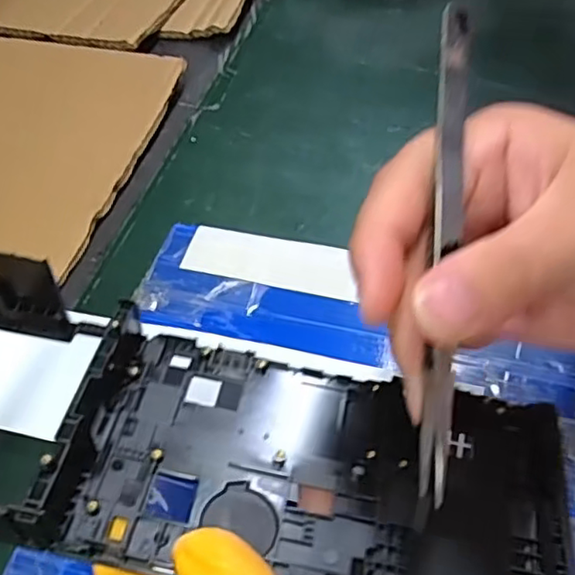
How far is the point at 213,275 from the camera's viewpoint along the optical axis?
0.311 m

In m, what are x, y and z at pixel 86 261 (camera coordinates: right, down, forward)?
(-0.108, -0.013, 0.329)

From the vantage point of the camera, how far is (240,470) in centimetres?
18.5

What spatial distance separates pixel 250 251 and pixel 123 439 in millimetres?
149

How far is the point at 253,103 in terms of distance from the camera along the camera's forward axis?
40.2 cm

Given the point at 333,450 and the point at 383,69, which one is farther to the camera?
the point at 383,69

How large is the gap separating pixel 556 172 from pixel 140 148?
26.6cm

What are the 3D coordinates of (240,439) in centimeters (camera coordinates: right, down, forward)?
(-1.5, 4.8, 19.2)

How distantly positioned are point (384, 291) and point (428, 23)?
354 mm

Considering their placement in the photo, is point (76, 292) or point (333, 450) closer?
point (333, 450)

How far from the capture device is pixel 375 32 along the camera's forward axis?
0.443 meters

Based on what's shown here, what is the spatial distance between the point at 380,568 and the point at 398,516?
0.015 m

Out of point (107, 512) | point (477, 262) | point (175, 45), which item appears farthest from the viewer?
point (175, 45)

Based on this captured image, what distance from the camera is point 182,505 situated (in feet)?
0.577

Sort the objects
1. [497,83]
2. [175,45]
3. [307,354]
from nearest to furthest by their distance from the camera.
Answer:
[307,354]
[497,83]
[175,45]

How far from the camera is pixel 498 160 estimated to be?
169 mm

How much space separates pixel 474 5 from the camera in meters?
0.459

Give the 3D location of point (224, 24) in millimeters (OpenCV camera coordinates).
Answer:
(-44, -181, 432)

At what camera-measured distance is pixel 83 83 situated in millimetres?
413

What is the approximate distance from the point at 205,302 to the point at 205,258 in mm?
28

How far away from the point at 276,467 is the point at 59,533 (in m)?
0.064

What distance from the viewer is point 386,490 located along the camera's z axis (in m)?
0.182

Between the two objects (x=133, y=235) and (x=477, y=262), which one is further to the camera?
(x=133, y=235)
